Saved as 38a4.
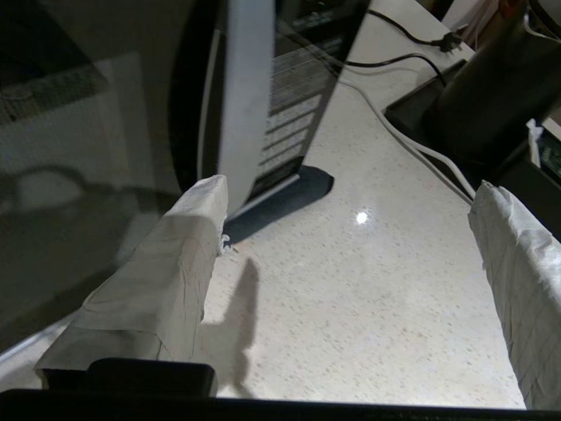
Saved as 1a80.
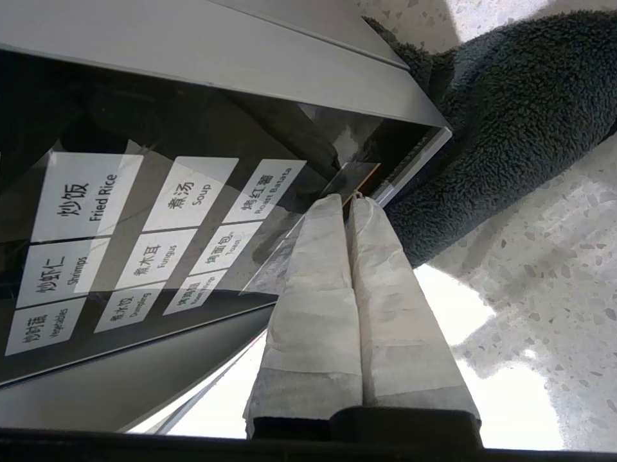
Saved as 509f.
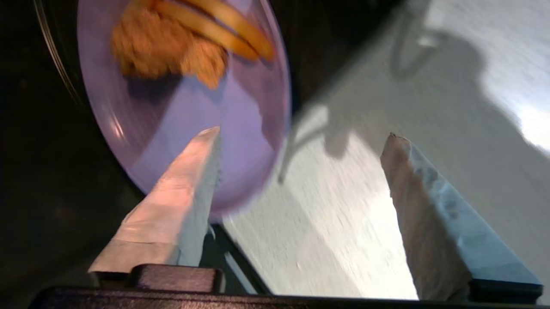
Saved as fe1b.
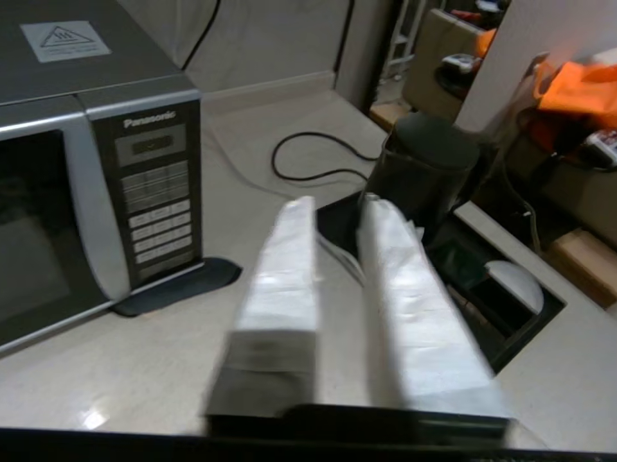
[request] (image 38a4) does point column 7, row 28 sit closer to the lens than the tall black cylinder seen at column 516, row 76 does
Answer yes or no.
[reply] Yes.
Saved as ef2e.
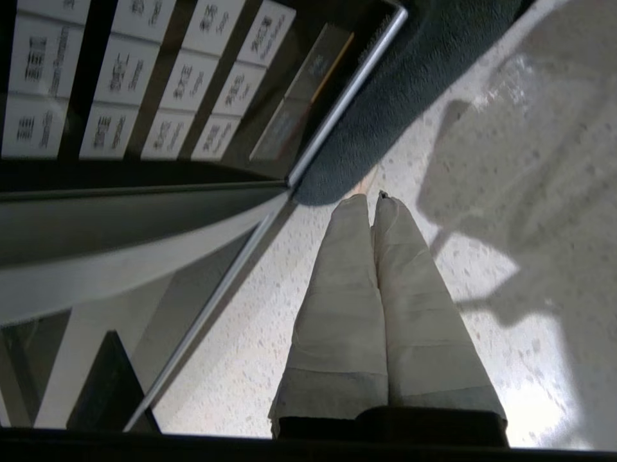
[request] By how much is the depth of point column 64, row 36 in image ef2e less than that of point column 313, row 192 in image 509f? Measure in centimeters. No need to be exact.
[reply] 15 cm.
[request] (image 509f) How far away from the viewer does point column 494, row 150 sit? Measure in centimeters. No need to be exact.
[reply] 17 cm.
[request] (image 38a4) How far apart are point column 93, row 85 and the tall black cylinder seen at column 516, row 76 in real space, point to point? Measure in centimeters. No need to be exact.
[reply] 42 cm.
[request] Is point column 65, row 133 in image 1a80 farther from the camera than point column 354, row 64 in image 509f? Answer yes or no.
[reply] No.
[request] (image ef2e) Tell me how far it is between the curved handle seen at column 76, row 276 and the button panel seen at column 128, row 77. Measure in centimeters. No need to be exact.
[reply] 7 cm.
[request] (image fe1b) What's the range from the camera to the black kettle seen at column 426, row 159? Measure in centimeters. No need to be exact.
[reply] 50 cm.
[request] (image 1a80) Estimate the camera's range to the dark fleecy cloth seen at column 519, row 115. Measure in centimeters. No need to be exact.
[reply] 12 cm.
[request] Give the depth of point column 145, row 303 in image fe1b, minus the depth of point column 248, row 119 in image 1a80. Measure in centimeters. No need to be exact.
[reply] 43 cm.
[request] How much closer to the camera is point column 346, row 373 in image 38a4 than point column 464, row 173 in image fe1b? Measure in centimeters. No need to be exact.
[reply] 17 cm.
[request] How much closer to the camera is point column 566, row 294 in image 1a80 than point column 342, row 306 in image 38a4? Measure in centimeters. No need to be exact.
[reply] 24 cm.
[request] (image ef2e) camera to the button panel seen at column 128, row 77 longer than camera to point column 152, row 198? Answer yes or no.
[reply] No.
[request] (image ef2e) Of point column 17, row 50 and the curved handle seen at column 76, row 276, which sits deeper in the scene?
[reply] The curved handle seen at column 76, row 276.
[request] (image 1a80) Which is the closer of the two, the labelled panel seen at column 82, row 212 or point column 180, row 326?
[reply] The labelled panel seen at column 82, row 212.
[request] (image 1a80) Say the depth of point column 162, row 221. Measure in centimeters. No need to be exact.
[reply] 8 cm.
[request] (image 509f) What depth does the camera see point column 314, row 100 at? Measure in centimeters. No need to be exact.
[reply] 22 cm.
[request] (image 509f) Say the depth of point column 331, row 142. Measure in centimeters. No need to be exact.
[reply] 22 cm.
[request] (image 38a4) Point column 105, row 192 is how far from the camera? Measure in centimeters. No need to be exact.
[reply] 21 cm.
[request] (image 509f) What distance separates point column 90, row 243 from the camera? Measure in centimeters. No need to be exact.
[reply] 27 cm.
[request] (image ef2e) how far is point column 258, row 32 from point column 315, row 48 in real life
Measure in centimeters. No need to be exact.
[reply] 3 cm.
